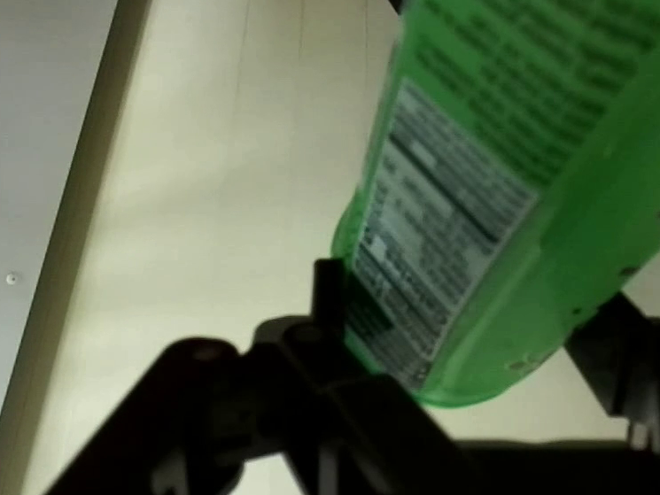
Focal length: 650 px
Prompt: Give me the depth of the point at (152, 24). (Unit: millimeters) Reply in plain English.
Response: From the lens, the point at (152, 24) is about 912 mm away.

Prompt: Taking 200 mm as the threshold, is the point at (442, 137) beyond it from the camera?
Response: no

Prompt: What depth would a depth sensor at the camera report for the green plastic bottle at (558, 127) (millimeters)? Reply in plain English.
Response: Looking through the camera, the green plastic bottle at (558, 127) is about 82 mm away.

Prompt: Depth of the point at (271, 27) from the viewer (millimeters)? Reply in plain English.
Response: The distance from the camera to the point at (271, 27) is 769 mm.

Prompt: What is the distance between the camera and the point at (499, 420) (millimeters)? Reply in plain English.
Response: Relative to the camera, the point at (499, 420) sits at a depth of 439 mm.

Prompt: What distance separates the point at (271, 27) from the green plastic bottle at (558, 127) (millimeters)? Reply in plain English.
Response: Measured point to point, the point at (271, 27) and the green plastic bottle at (558, 127) are 737 mm apart.

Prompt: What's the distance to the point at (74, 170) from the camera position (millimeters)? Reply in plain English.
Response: Along the camera's viewing axis, the point at (74, 170) is 846 mm out.

